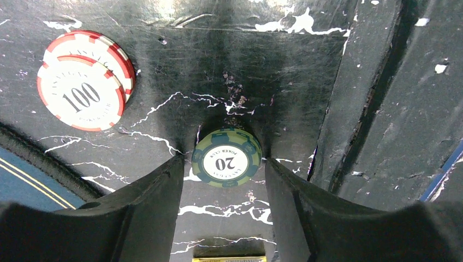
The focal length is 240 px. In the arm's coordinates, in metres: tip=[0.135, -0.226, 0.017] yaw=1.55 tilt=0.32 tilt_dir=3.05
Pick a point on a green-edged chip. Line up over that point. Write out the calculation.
Green-edged chip: pixel (227, 153)
Spot straight below the gripper: (223, 161)
Gap right in the picture: about 0.003 m
Gap up in the picture: about 0.016 m
Picture right, in the arm's axes = (cos(yaw), sin(yaw)) = (cos(1.55), sin(1.55)) = (0.021, 1.000)
Picture up, in the arm's axes = (-sin(yaw), cos(yaw)) = (-1.000, 0.021)
Move = gap right * picture right + gap up * picture up = 0.003 * (0.021, 1.000) + 0.016 * (-1.000, 0.021) = (-0.016, 0.003) m
Target = tip + move = (0.135, -0.226) + (-0.016, 0.003) = (0.119, -0.223) m
Length of the move = sqrt((-0.016)^2 + 0.003^2) = 0.016 m
Lined up before the move (within 0.02 m)? 0.016 < 0.02, so yes
